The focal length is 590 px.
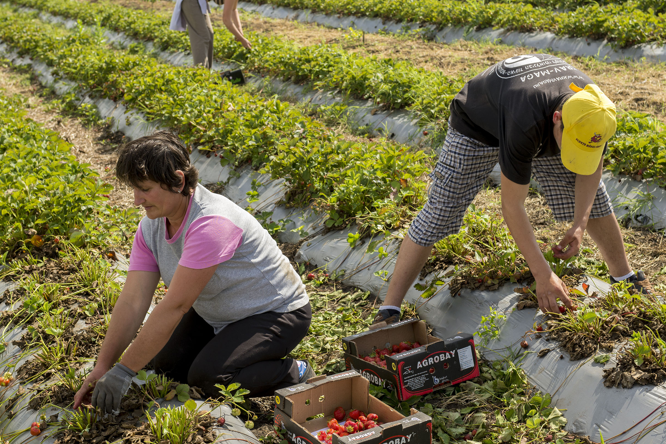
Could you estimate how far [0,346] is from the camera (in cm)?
280

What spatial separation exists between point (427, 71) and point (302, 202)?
3.18 meters

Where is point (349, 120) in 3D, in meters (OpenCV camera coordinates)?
(0.17, -1.10, 6.35)

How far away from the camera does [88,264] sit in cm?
344

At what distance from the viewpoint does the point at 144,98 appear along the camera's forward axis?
6872mm

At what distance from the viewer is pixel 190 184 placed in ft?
8.35

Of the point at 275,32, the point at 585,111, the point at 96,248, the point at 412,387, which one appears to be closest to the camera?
the point at 585,111

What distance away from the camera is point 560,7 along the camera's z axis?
10551mm

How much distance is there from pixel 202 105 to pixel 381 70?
2.03 metres

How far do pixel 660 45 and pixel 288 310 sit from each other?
6.87 m

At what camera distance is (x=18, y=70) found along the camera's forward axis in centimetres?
1096

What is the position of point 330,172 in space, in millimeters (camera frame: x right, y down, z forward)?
(-22, -364, 4361)

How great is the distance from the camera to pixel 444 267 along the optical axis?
349cm

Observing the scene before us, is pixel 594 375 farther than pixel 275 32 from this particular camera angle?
No

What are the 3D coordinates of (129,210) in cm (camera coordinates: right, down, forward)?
(-150, -8, 431)

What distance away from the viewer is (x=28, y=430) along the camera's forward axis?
2.44 m

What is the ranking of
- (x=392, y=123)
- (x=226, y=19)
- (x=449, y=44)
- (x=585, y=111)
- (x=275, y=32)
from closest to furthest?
(x=585, y=111) < (x=392, y=123) < (x=226, y=19) < (x=449, y=44) < (x=275, y=32)

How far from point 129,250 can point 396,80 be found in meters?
3.37

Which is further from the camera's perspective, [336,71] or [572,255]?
[336,71]

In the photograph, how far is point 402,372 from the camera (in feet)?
8.96

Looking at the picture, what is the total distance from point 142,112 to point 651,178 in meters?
5.33

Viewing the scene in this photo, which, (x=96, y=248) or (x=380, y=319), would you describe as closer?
(x=380, y=319)

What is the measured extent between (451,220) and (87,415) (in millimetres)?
1907
